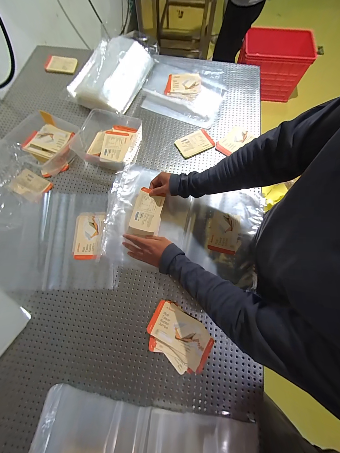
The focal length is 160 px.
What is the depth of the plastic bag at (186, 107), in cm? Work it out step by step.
Endpoints: (146, 79), (221, 105)
Physical size ≈ 32.7 cm
Apparent size = √((221 - 146)² + (105 - 79)²) = 79 px
Distance from the camera = focal length × physical size / apparent size = 160 × 32.7 / 79 = 66.2 cm
